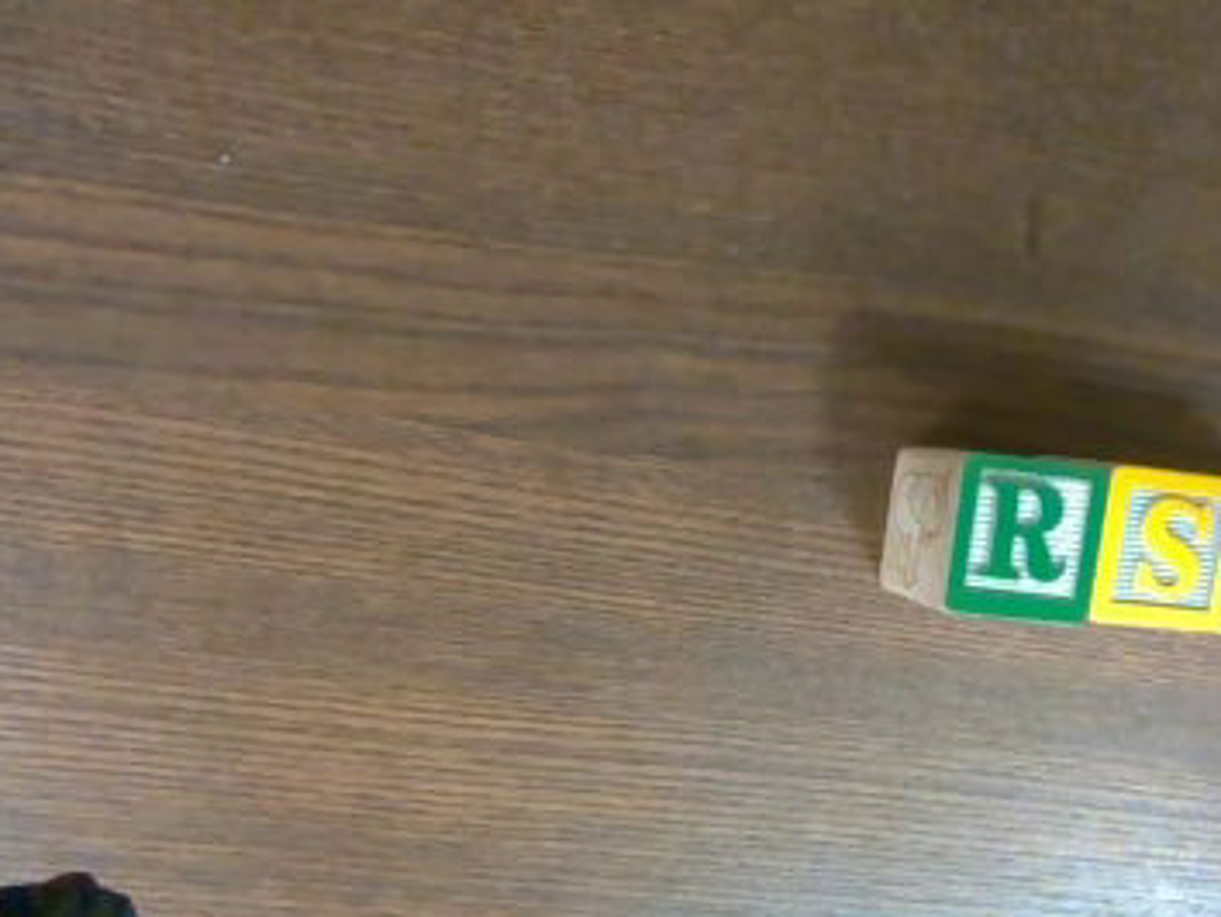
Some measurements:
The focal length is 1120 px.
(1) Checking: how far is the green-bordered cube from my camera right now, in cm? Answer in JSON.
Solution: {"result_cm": 20.5}
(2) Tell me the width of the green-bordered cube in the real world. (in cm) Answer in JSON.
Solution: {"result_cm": 3.9}
